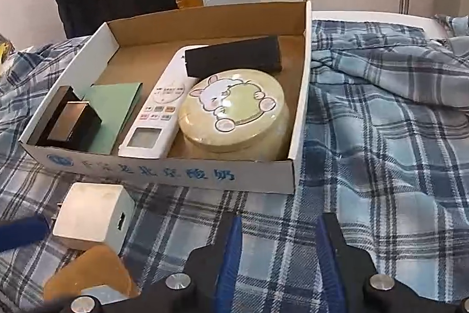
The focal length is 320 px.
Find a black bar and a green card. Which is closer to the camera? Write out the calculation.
Black bar: at (233, 55), depth ~ 22.2 cm
Green card: at (116, 104), depth ~ 27.0 cm
Depths: 22.2 < 27.0
Closer to the camera: black bar
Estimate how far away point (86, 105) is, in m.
0.23
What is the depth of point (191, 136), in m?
0.19
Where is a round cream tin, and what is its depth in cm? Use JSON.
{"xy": [235, 114], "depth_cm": 18.9}
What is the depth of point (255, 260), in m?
0.18
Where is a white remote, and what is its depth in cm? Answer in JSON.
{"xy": [160, 112], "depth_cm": 24.6}
